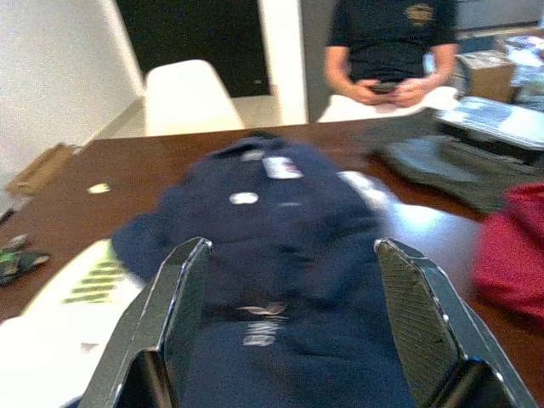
Compare the depth of point [265, 263] and point [530, 257]; which is closer to the camera? -> point [265, 263]
Which is nearest the camera out of point [167, 144] and point [161, 297]? -> point [161, 297]
which one is more distant point [243, 193] or point [414, 331] -> point [243, 193]
Roughly how far is point [243, 193] from point [167, 144] in the actual scene? Give it in centimeters. -> 49.1 cm
how far point [414, 331] from point [530, 257]
Give it in centimeters. -> 32.1 cm
How far off is point [135, 348] from whoever took this picture? Give it in centimeters. -> 6.6 cm
Measure point [161, 297] to point [265, 263], straight line. Give it in centimeters. -> 19.8 cm
